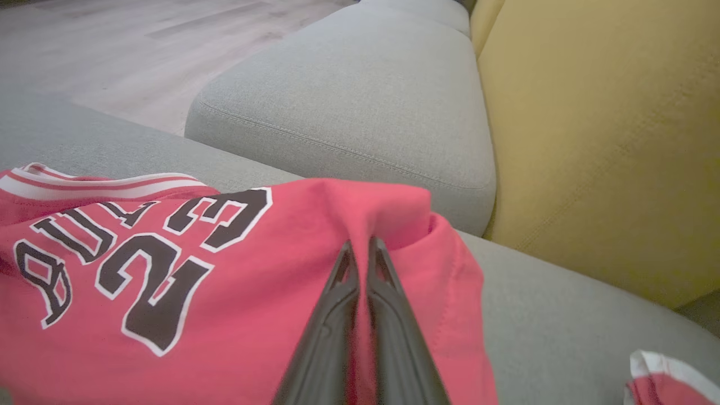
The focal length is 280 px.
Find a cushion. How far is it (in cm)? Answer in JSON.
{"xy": [351, 104], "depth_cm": 47.6}
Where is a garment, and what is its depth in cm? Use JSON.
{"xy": [163, 273], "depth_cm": 13.8}
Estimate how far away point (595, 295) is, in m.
0.29
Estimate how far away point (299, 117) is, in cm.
44.6
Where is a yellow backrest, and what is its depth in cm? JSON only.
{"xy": [598, 68], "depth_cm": 34.6}
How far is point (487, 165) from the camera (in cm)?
48.1
